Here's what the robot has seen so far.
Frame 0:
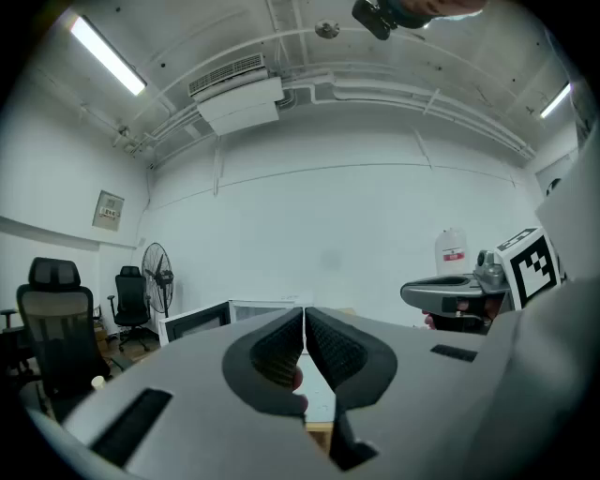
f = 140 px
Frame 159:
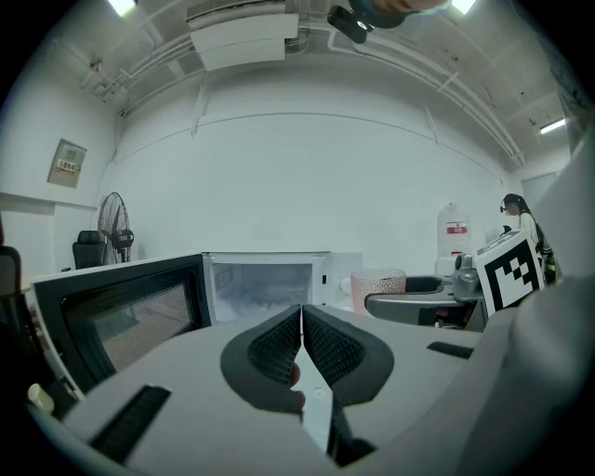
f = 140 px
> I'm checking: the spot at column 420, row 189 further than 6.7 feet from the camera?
No.
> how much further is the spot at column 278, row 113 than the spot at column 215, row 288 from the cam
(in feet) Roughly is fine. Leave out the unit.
2
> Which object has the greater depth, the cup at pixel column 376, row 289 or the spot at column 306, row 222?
spot at column 306, row 222
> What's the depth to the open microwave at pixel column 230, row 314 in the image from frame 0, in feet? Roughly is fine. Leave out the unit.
2
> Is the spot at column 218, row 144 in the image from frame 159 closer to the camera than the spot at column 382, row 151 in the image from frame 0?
Yes.
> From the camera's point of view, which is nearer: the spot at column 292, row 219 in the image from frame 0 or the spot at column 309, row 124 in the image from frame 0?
spot at column 292, row 219 in the image from frame 0
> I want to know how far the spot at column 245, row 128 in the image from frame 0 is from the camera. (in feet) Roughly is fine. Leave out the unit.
6
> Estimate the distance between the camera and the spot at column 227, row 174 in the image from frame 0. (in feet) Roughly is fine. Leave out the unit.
5
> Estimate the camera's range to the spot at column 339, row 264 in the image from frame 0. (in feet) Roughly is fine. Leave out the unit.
4
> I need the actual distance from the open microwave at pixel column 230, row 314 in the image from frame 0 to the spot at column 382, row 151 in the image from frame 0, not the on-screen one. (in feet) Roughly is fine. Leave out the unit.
7
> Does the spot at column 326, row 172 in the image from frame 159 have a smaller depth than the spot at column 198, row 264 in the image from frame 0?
Yes.
